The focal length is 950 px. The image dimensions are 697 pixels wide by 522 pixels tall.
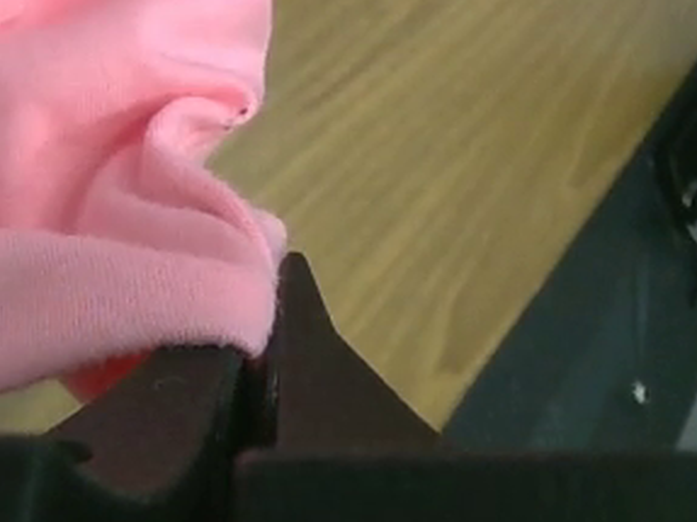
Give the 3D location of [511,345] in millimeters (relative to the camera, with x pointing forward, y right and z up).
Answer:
(333, 55, -28)

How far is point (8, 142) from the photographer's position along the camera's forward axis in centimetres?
15.0

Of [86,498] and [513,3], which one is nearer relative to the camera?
[86,498]

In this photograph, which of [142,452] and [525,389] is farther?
[525,389]

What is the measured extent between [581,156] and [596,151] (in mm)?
13

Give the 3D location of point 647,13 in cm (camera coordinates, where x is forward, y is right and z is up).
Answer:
(42.9, 13.6, 11.3)

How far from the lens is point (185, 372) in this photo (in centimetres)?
9.6

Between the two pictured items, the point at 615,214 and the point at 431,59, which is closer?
the point at 431,59

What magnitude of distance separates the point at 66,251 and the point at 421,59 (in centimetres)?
19.0

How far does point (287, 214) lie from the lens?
248mm

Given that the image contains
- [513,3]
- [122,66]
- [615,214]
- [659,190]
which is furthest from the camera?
[659,190]

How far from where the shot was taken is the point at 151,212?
13.6 centimetres

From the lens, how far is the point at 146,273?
12.0 cm

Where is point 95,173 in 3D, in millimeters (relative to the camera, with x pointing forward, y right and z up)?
(153, -41, 14)

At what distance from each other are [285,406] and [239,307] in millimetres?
32

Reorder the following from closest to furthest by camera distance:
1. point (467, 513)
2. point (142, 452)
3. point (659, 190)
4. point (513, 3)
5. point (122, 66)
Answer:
1. point (467, 513)
2. point (142, 452)
3. point (122, 66)
4. point (513, 3)
5. point (659, 190)

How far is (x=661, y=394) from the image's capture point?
42.6cm

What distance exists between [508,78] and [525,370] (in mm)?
102

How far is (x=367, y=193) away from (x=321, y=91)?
3.4 cm

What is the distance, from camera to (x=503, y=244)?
332mm

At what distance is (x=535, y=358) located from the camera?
0.345 metres

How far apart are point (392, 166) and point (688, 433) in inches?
9.52

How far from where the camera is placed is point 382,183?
11.00 inches
